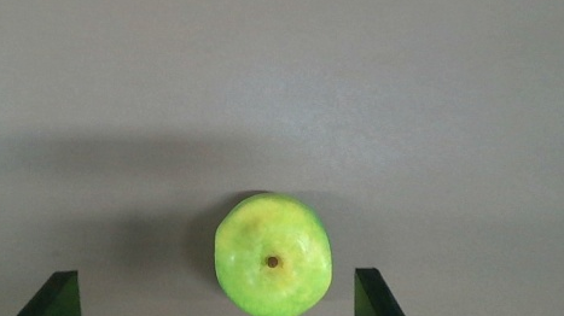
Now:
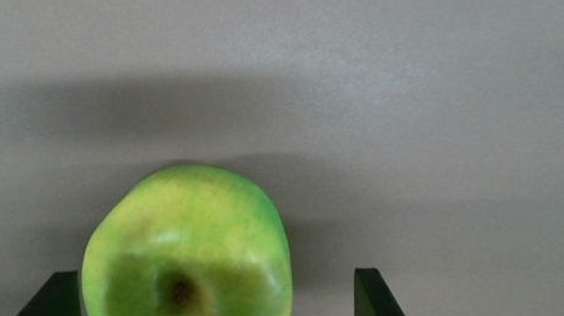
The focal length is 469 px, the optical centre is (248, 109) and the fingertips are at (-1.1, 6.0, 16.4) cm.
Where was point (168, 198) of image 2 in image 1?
[269, 208]
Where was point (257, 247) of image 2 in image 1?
[317, 238]
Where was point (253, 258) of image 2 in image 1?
[314, 244]
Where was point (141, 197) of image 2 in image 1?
[253, 207]
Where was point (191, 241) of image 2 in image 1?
[282, 231]
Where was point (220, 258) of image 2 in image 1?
[298, 242]
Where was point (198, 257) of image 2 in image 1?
[286, 241]
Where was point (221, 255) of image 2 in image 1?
[298, 240]
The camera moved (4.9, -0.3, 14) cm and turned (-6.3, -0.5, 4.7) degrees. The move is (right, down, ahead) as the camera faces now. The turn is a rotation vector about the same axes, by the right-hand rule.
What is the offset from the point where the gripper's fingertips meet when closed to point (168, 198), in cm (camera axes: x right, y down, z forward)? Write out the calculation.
In image 1: (269, 208)
Lens distortion: small
Corrected for the turn = (269, 208) rotated by (6.3, 0.5, -4.7) degrees = (279, 153)
Parallax in x = 279 − 168 = 111 px
Pixels from centre = 279 − 248 = 31 px
Depth = (focal length × move right − pixels from centre × move ahead) ÷ parallax = (469 × 4.9 − 31 × 14) ÷ 111 = (2298.1 − 434) ÷ 111 = 1864.1 ÷ 111 = 16.8 cm
Right of the camera = (x − centre x) × depth ÷ focal length = (168 − 248) × 16.8 ÷ 469 = -2.9 cm
Down from the camera = (y − centre y) × depth ÷ focal length = (198 − 109) × 16.8 ÷ 469 = 3.2 cm
Offset = (right, down, depth) − fingertips = (-2.9, 3.2, 16.8) − (-1.1, 6.0, 16.4) = (-1.8, -2.8, 0.4) cm
Between the fingers? no
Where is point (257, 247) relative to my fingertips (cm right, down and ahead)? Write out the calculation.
In image 1: (317, 238)
Lens distortion: small
Corrected for the turn = (317, 238) rotated by (6.3, 0.5, -4.7) degrees = (328, 178)
Parallax in x = 328 − 257 = 71 px
Pixels from centre = 328 − 248 = 80 px
Depth = (focal length × move right − pixels from centre × move ahead) ÷ parallax = (469 × 4.9 − 80 × 14) ÷ 71 = (2298.1 − 1120) ÷ 71 = 1178.1 ÷ 71 = 16.6 cm
Right of the camera = (x − centre x) × depth ÷ focal length = (257 − 248) × 16.6 ÷ 469 = 0.3 cm
Down from the camera = (y − centre y) × depth ÷ focal length = (247 − 109) × 16.6 ÷ 469 = 4.9 cm
Offset = (right, down, depth) − fingertips = (0.3, 4.9, 16.6) − (-1.1, 6.0, 16.4) = (1.4, -1.1, 0.2) cm
Between the fingers? yes
